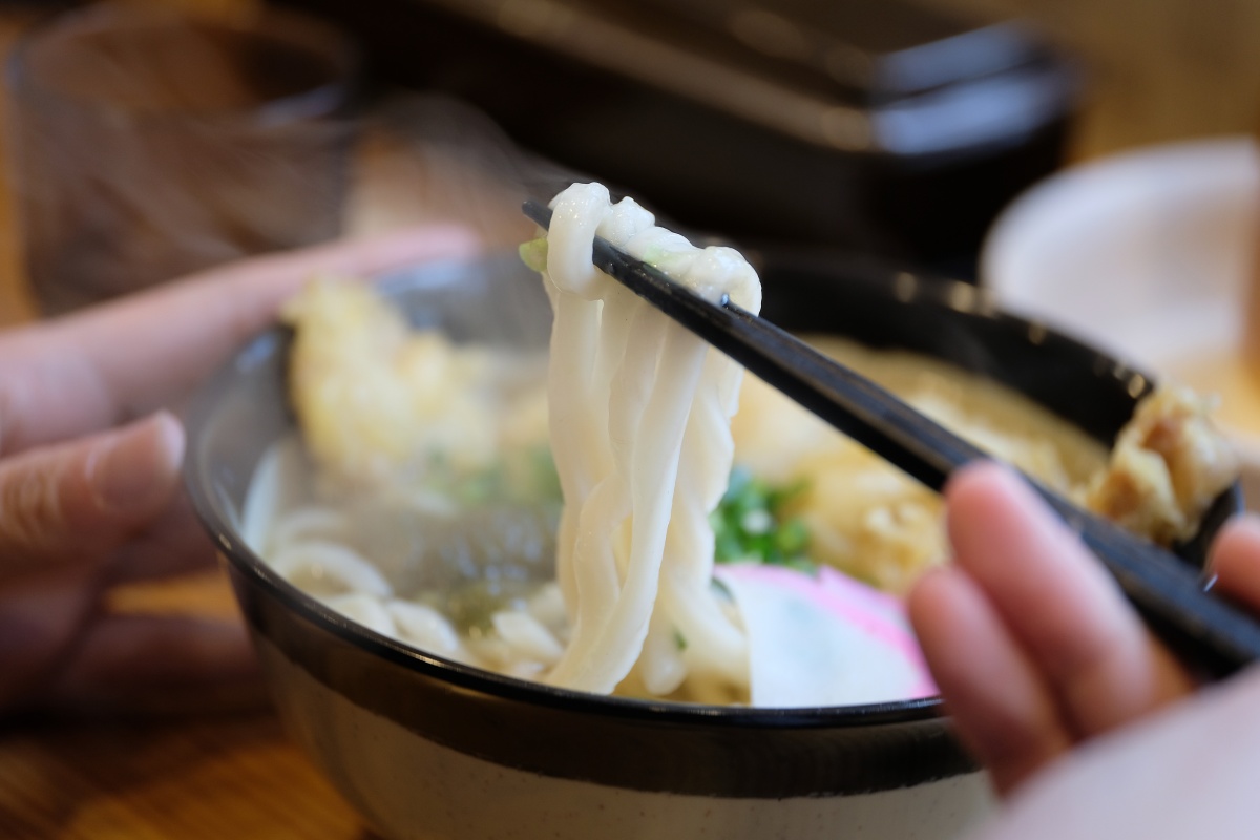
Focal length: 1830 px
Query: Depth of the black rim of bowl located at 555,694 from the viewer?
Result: approximately 27.0 cm
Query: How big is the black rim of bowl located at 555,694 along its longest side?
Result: approximately 15.4 cm
